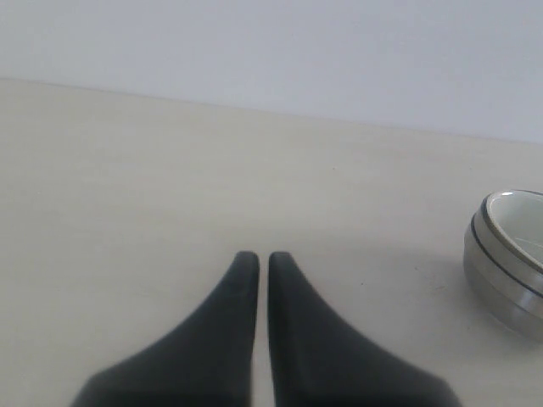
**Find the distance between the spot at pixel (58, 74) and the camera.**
668 millimetres

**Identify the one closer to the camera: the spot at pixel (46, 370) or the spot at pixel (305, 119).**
the spot at pixel (46, 370)

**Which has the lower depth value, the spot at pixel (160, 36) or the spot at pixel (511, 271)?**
the spot at pixel (511, 271)

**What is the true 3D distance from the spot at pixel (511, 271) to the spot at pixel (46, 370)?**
326 millimetres

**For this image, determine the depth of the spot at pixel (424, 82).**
653 millimetres

